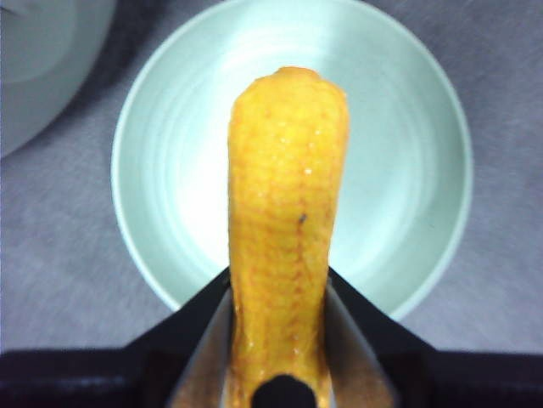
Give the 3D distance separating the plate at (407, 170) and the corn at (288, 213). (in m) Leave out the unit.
0.166
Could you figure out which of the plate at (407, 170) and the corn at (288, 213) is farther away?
plate
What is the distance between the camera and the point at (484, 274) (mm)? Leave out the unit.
259
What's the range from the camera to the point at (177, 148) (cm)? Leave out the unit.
22.6
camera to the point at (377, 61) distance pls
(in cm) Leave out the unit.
22.5
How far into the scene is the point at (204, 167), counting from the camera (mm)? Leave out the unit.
230
